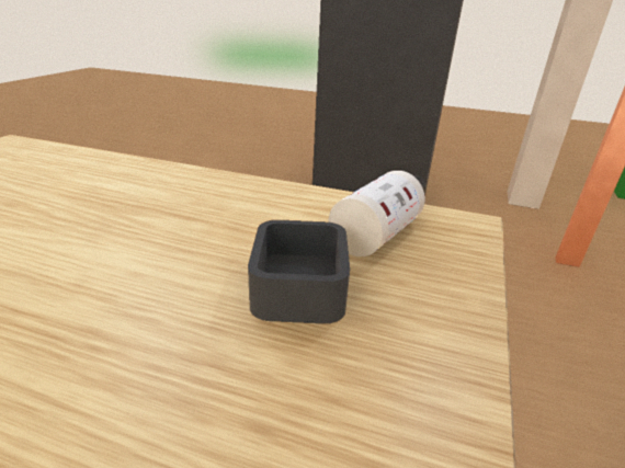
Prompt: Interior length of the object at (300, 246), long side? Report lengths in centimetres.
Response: 9 centimetres.

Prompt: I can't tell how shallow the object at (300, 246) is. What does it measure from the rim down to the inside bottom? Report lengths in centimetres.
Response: 4 centimetres.

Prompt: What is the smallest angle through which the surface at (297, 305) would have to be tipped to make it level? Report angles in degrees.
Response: 90 deg.

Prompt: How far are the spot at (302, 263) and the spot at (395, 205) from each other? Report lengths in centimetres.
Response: 12 centimetres.

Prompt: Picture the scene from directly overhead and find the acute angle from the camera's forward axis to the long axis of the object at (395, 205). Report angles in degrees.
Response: 34 deg.

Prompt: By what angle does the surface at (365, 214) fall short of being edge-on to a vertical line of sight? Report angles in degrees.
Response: 0 deg.

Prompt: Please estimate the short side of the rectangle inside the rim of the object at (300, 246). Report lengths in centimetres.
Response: 7 centimetres.

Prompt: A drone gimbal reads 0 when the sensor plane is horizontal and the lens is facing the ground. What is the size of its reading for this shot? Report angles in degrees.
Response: 62 deg.

